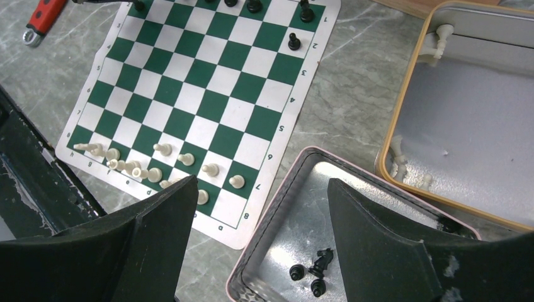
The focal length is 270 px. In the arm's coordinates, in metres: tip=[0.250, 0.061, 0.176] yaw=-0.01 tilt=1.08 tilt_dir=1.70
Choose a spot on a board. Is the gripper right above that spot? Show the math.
Board: pixel (199, 82)
Where the gripper would land: (303, 194)
Gap right in the picture ≈ -0.138 m
Gap up in the picture ≈ 0.149 m
Picture right, in the arm's axes = (cos(yaw), sin(yaw)) = (cos(-0.01), sin(-0.01)) = (1.000, -0.010)
Picture up, in the arm's axes = (-sin(yaw), cos(yaw)) = (0.010, 1.000)
Move = gap right × picture right + gap up × picture up = -0.138 × (1.000, -0.010) + 0.149 × (0.010, 1.000) = (-0.137, 0.150) m
Target = tip + move = (0.250, 0.061) + (-0.137, 0.150) = (0.113, 0.211) m
Length of the move = √((-0.137)² + 0.150²) = 0.203 m
Lined up (within 0.02 m)? 0.203 ≥ 0.02, so no
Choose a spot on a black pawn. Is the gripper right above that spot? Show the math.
Black pawn: pixel (293, 43)
Where the gripper would land: (303, 194)
Gap right in the picture ≈ -0.008 m
Gap up in the picture ≈ 0.182 m
Picture right, in the arm's axes = (cos(yaw), sin(yaw)) = (cos(-0.01), sin(-0.01)) = (1.000, -0.010)
Picture up, in the arm's axes = (-sin(yaw), cos(yaw)) = (0.010, 1.000)
Move = gap right × picture right + gap up × picture up = -0.008 × (1.000, -0.010) + 0.182 × (0.010, 1.000) = (-0.006, 0.182) m
Target = tip + move = (0.250, 0.061) + (-0.006, 0.182) = (0.244, 0.243) m
Length of the move = √((-0.006)² + 0.182²) = 0.182 m
Lined up (within 0.02 m)? 0.182 ≥ 0.02, so no
